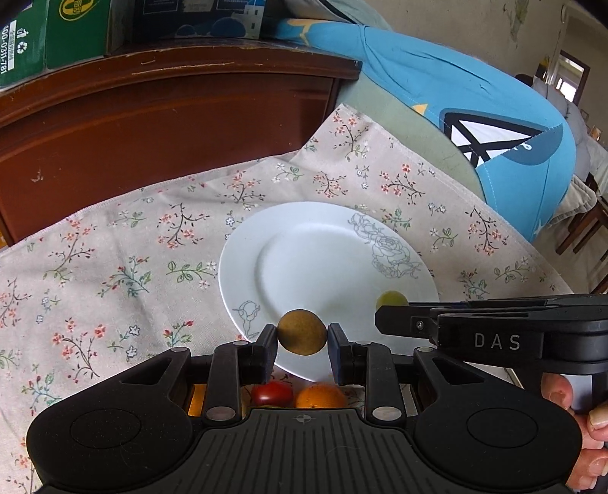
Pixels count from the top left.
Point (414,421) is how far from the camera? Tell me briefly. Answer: The estimated depth of point (414,421) from the camera is 0.058 m.
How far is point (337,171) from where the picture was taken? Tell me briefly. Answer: Seen from the camera, point (337,171) lies at a depth of 0.385 m.
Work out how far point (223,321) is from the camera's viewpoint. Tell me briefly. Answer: Along the camera's viewing axis, point (223,321) is 0.211 m out.
